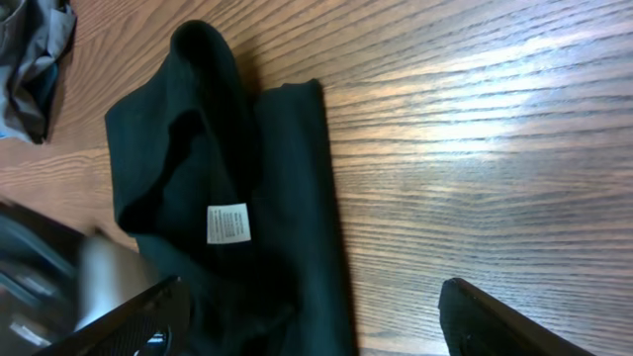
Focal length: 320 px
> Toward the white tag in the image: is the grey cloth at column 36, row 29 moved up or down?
down
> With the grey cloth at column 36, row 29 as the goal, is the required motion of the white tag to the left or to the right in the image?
left
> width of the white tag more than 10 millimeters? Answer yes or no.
yes
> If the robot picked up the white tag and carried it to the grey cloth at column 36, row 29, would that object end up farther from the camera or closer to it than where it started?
farther
